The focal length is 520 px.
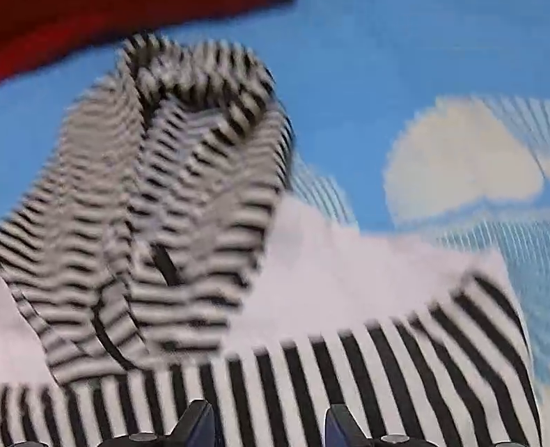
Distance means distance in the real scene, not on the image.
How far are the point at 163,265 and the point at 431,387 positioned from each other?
0.193 m

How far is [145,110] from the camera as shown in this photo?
1.597 ft

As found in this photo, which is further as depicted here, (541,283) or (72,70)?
(72,70)

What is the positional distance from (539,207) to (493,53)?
246 mm

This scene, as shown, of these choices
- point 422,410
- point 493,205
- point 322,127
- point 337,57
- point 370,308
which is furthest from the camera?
point 337,57

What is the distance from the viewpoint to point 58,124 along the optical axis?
0.553m

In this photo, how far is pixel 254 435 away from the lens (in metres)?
0.250

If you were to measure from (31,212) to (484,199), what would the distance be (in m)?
0.371

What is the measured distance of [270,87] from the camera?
1.485 feet

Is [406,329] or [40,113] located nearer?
[406,329]

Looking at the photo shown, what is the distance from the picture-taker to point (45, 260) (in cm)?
37.7

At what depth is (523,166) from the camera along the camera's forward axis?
0.377 metres

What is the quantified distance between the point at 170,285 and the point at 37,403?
4.56 inches

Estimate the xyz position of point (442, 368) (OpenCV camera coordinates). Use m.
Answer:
(0.088, 0.074, 0.255)

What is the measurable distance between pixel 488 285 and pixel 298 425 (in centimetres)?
12.9

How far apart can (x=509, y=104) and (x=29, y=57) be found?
623 mm

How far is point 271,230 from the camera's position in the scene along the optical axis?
1.136ft

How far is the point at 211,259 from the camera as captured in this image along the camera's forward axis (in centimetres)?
33.4

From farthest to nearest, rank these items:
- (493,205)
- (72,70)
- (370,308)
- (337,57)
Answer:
(72,70), (337,57), (493,205), (370,308)

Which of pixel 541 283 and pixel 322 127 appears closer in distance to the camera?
pixel 541 283

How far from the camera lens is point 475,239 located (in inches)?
13.07

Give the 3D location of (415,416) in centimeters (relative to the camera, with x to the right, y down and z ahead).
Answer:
(7.0, 9.4, 23.9)

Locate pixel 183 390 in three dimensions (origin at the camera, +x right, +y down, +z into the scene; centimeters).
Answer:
(-5.1, 9.1, 27.6)
